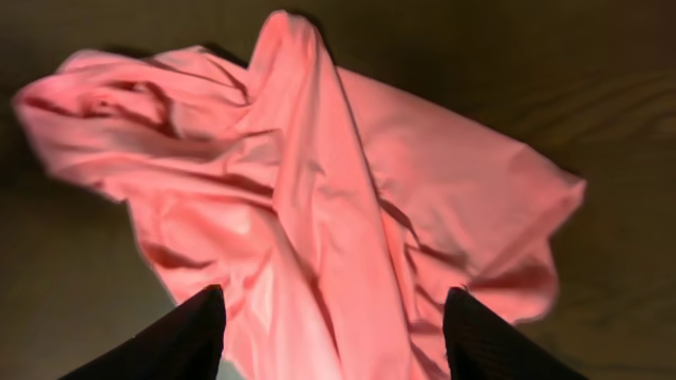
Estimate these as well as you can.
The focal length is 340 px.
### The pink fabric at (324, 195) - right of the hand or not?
no

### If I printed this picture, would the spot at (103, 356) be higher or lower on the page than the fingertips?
The spot at (103, 356) is lower in the picture.

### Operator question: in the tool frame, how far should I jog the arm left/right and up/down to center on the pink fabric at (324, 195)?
Shift 1.1 cm left and 7.4 cm down.

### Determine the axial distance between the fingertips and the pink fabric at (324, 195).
It's 23.0 cm.

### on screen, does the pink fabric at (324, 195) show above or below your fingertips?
The pink fabric at (324, 195) appears above the fingertips in the shot.

